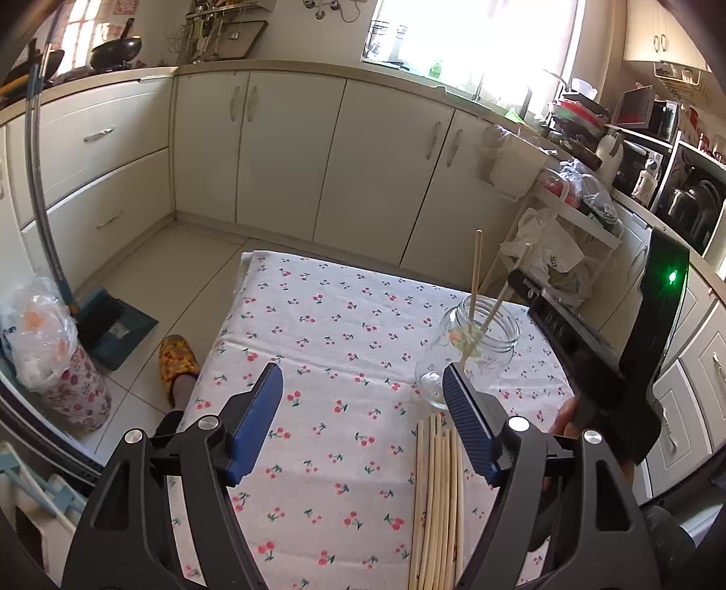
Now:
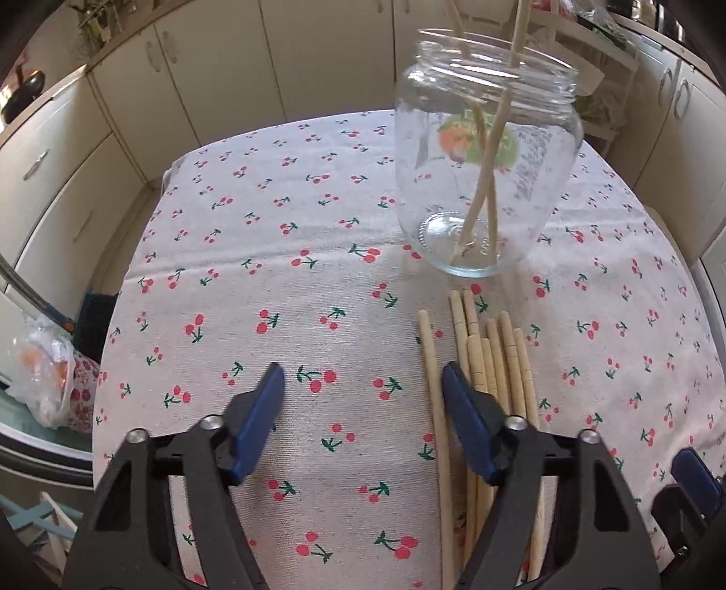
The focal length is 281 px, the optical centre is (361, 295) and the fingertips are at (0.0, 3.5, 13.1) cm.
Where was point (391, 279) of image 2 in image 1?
[404, 401]
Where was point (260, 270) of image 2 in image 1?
[336, 377]
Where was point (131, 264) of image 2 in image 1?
[231, 332]
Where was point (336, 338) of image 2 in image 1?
[375, 423]
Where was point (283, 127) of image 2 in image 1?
[347, 270]
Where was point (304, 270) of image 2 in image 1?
[361, 385]
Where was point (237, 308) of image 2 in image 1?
[322, 395]
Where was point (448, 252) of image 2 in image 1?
[433, 393]
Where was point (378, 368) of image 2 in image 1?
[393, 441]
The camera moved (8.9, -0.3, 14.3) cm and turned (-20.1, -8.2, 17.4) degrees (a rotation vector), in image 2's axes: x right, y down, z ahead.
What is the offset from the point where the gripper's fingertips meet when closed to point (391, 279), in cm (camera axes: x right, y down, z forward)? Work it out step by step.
Same point in image 1: (404, 401)
Lens distortion: too large to triangulate
Estimated depth ≈ 15.3 cm
Right of the camera = (x − centre x) × depth / focal length = (391 − 361) × 15.3 / 281 = 1.6 cm
Down from the camera = (y − centre y) × depth / focal length = (279 − 295) × 15.3 / 281 = -0.9 cm
From the fingertips = (right, down, depth) − fingertips = (1.6, -0.9, 15.3) − (0.0, 3.5, 13.1) = (1.6, -4.4, 2.2) cm
Between the fingers? no
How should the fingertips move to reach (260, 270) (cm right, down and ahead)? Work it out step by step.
Same point in image 1: (336, 377)
Lens distortion: small
Without the rotation = (336, 377) rotated by (20.1, 8.2, -17.4) degrees = (386, 275)
Parallax in x = 386 − 260 = 126 px
Pixels from centre = 386 − 361 = 25 px
Depth = (focal length × move right − pixels from centre × move ahead) / parallax = (281 × 8.9 − 25 × 14.3) / 126 = (2500.9 − 357.5) / 126 = 2143.4 / 126 = 17.0 cm
Right of the camera ≈ -6.4 cm
Down from the camera ≈ -1.6 cm
From the fingertips = (right, down, depth) − fingertips = (-6.4, -1.6, 17.0) − (0.0, 3.5, 13.1) = (-6.4, -5.1, 3.9) cm
Between the fingers? no
